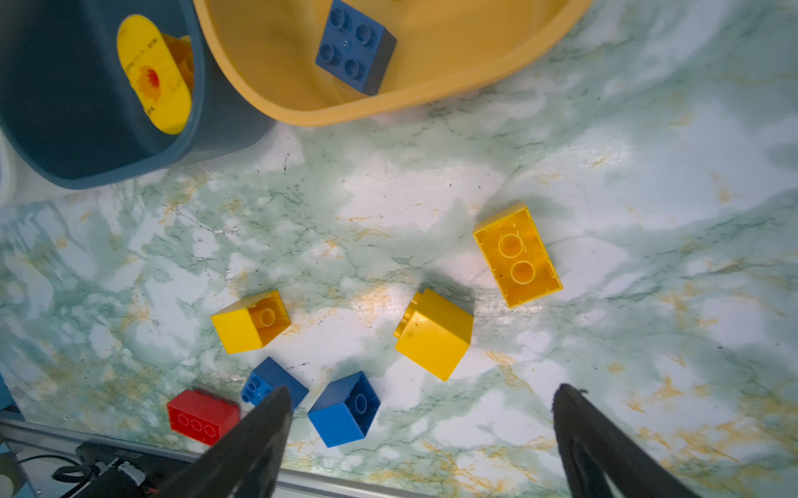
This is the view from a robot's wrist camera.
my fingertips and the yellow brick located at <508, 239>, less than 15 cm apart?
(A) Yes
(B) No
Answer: A
